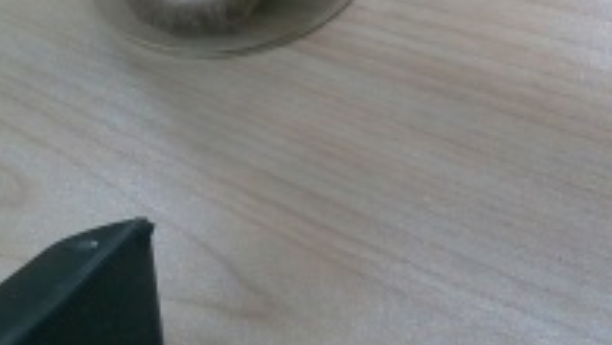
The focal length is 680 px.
| depth to pixel (409, 105) | 12.6 cm. |
| pixel (265, 58) z distance from camera | 13.6 cm. |
| spatial distance pixel (371, 123) to pixel (246, 105) | 2.4 cm. |
| 3D dist pixel (265, 58) to pixel (428, 252) | 5.2 cm. |
| depth of pixel (26, 224) | 12.2 cm. |
| camera depth of pixel (371, 123) | 12.5 cm. |
| pixel (560, 73) distance from viewpoint | 12.5 cm. |
